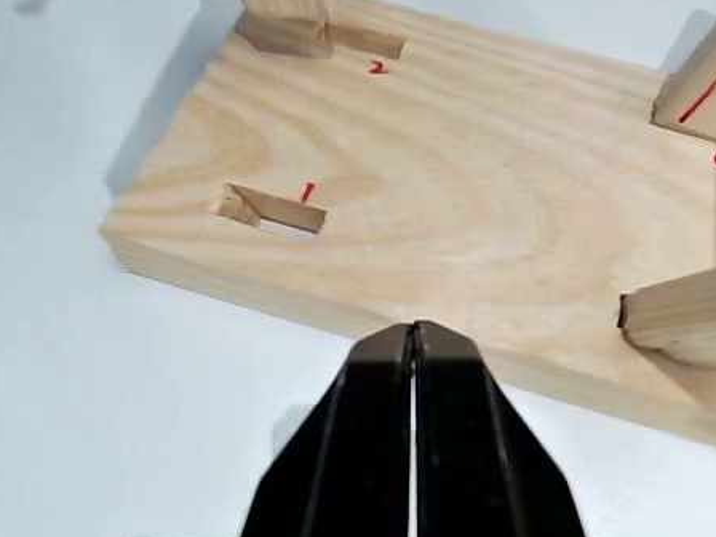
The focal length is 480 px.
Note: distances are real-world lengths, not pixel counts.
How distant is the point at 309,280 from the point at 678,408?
0.386ft

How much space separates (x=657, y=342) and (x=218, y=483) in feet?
0.46

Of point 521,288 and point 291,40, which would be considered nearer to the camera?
point 521,288

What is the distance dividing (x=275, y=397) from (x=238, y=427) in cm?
1.5

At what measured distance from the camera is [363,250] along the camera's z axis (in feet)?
0.51

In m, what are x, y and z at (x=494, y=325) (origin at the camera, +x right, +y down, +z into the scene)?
(0.041, 0.017, 0.141)

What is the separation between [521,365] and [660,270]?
5.5cm

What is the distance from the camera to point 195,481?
15.5 cm

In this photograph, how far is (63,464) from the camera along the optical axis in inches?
6.33

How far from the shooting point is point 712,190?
0.524 feet

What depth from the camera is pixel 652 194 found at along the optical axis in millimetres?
160

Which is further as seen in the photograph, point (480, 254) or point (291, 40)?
point (291, 40)

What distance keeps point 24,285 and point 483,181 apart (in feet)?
0.55

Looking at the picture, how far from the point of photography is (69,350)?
0.584ft

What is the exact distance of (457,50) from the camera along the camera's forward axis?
0.19 m

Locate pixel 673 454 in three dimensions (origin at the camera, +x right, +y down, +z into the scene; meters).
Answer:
(0.104, 0.061, 0.146)

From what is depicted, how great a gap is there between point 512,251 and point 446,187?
0.03m

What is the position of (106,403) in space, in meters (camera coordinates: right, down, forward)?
(-0.083, 0.045, 0.169)

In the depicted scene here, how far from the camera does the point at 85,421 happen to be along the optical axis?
16.7cm

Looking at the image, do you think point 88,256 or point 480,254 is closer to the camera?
point 480,254

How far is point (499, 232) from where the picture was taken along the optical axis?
156 mm
